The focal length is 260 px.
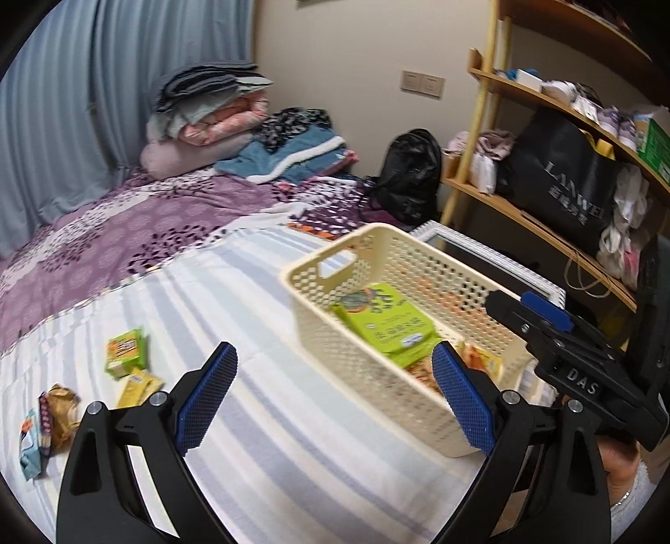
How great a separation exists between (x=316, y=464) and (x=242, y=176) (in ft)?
3.397

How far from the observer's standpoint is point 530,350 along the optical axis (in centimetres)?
10.7

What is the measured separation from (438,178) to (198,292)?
0.721 m

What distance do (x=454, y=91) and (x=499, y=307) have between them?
90.7cm

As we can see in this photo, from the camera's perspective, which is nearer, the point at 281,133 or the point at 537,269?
the point at 537,269

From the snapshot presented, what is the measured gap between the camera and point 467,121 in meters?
0.693

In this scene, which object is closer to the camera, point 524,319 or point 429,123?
point 524,319

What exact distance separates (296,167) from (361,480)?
1.038 m

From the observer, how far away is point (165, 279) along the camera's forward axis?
42.6cm

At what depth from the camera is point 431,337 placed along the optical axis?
0.888ft

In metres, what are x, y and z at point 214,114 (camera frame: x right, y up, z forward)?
(-0.533, 0.722, 0.910)

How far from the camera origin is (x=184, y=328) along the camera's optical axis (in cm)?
32.5

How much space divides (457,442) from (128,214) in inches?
43.68

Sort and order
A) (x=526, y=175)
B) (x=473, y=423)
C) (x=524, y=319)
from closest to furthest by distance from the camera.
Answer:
1. (x=473, y=423)
2. (x=524, y=319)
3. (x=526, y=175)

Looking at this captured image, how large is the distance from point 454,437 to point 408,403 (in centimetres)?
5.7

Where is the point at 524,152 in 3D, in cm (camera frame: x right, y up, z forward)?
(47.4, 30.1, 44.8)

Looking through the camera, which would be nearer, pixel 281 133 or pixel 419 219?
pixel 419 219

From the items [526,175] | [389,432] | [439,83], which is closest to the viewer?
[389,432]

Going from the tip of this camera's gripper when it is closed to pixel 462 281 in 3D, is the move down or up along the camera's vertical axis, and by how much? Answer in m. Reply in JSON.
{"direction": "up", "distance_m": 0.025}

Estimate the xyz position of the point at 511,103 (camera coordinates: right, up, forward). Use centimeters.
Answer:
(55.6, 53.0, 52.1)

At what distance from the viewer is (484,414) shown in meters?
0.063

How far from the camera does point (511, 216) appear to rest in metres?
0.497

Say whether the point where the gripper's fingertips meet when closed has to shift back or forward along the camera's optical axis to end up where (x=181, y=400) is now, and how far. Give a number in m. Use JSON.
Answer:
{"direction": "back", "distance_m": 0.063}

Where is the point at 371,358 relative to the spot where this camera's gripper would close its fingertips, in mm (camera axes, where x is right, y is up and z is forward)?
(32, -35, 73)

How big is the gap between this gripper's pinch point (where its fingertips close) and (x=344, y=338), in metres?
0.091

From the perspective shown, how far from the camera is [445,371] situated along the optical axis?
0.097 m

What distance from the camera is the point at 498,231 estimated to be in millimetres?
784
